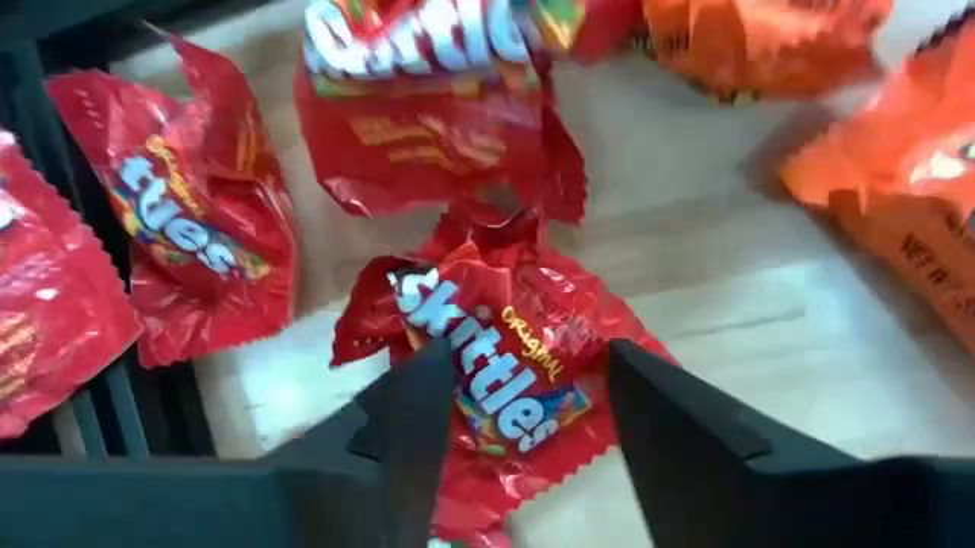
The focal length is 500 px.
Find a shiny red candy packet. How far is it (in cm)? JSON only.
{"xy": [180, 154], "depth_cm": 10.7}
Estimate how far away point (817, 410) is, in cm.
11.4
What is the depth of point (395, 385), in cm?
8.0
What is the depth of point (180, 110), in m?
0.108
